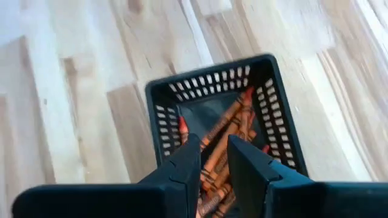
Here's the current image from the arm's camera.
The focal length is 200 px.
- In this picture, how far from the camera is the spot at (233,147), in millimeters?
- 91 mm.
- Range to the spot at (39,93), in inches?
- 9.7 in.
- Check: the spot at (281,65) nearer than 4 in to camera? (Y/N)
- N.
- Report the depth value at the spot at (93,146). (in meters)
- 0.228 m.
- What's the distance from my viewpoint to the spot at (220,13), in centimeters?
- 23.0 cm.
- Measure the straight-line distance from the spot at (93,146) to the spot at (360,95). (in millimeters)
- 294 mm.
